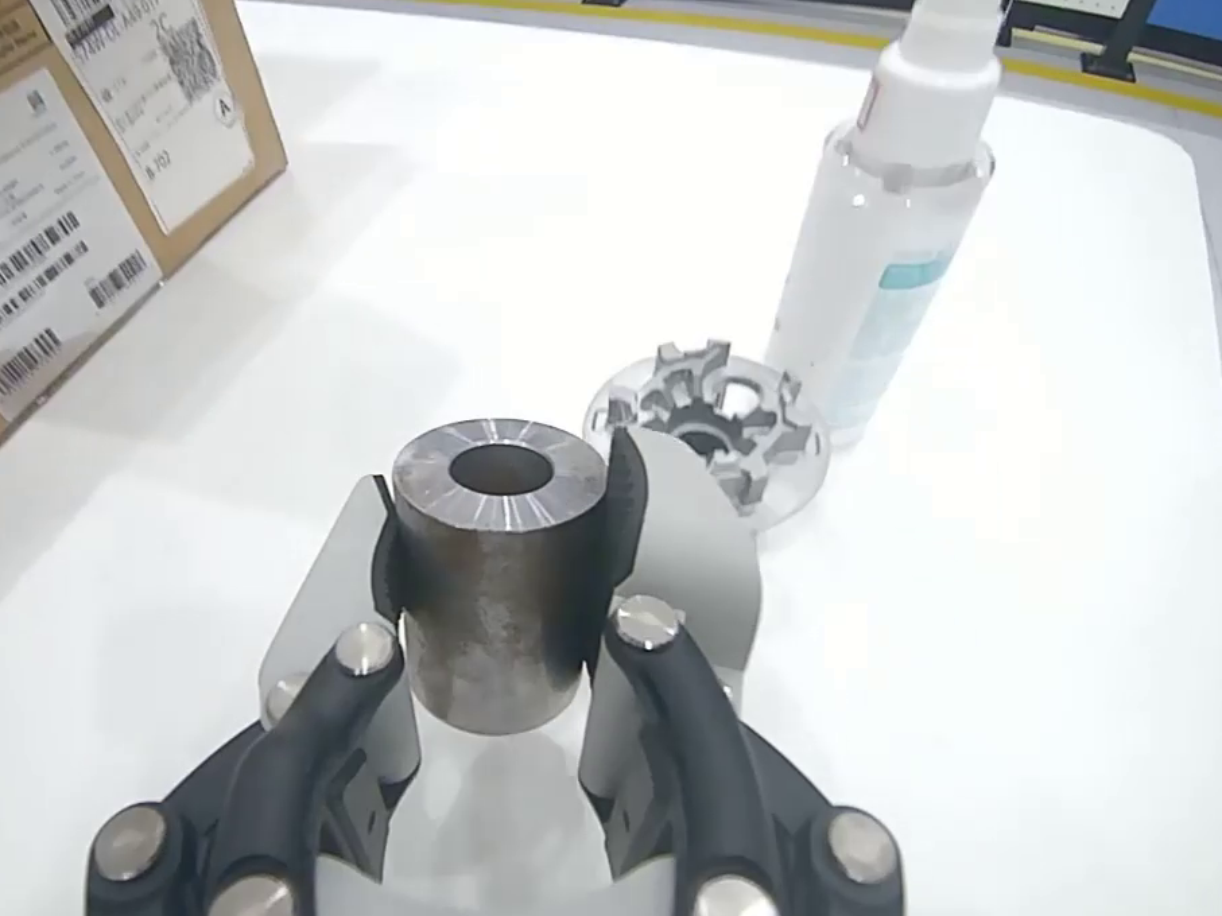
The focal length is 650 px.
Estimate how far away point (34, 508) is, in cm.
23.1
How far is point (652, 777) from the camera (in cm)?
7.7
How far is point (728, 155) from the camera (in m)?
0.329
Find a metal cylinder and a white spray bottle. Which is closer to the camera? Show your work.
Metal cylinder: pixel (499, 504), depth ≈ 10.5 cm
White spray bottle: pixel (900, 183), depth ≈ 14.3 cm
Depths: 10.5 < 14.3
Closer to the camera: metal cylinder
